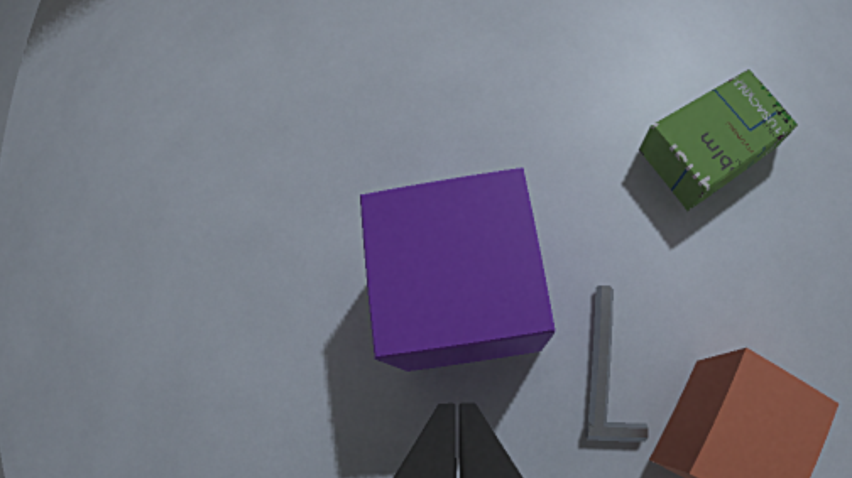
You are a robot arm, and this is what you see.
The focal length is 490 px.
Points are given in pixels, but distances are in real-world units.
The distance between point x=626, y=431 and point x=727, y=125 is 10.8 centimetres.
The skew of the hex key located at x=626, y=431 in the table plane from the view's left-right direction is 83 degrees.
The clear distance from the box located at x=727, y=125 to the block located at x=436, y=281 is 5.3 centimetres.
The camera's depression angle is 69 degrees.
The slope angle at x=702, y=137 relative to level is 0 degrees.
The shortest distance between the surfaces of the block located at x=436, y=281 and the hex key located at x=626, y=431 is 1.6 centimetres.
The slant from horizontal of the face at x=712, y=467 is 0 degrees.
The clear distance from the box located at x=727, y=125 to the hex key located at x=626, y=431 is 4.1 centimetres.
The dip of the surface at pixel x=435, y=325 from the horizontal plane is 0 degrees.
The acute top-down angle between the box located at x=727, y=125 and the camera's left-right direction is 31 degrees.
